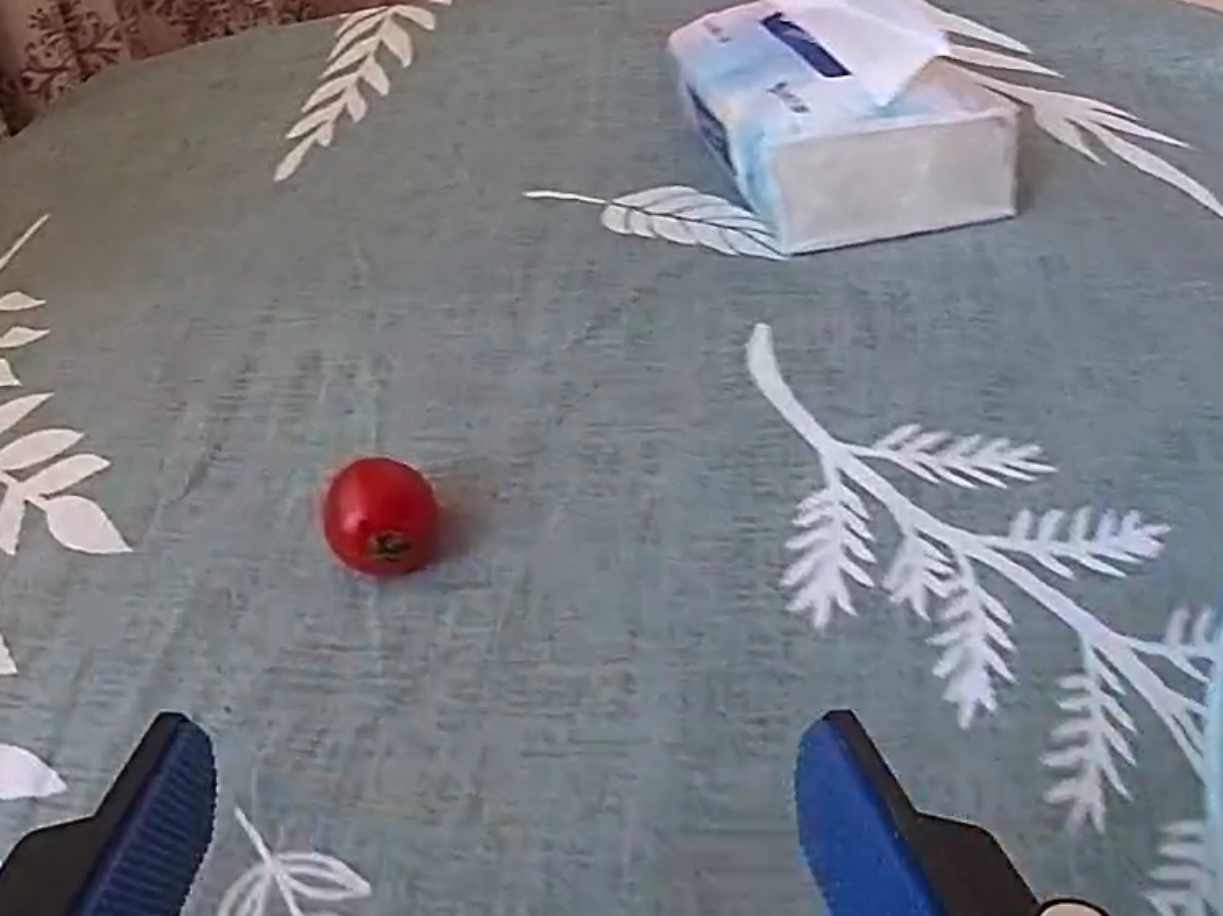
From the image, the width of the red tomato is estimated at three centimetres.
Of the two, the red tomato and the tissue box, the one nearest the camera is the red tomato.
